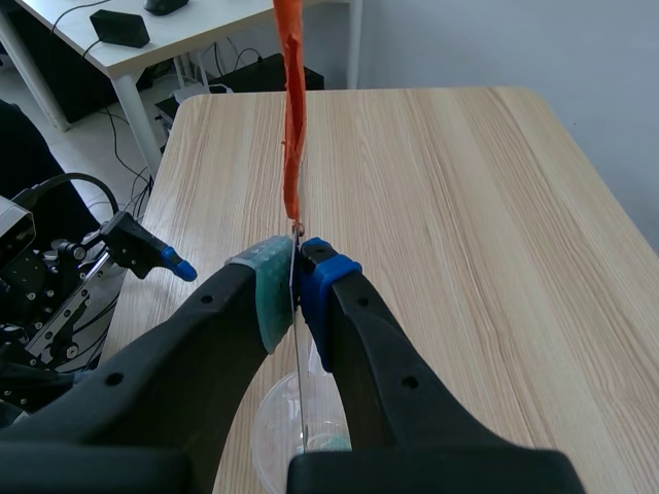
So how far is point (x=222, y=469) from point (x=226, y=464)? [centimeters] Digits only.
0.4
What's the distance to point (x=226, y=464) from the camera position? [centimeters] Digits only.
32.1
Depth of point (x=97, y=159) from the viewer? [centimeters] Digits only.
161.1
How far from the camera would you say point (x=222, y=469) is? [centimeters] Digits only.
31.9
Estimate how far from the lens point (x=514, y=273) is. [centimeters] Digits only.
44.1
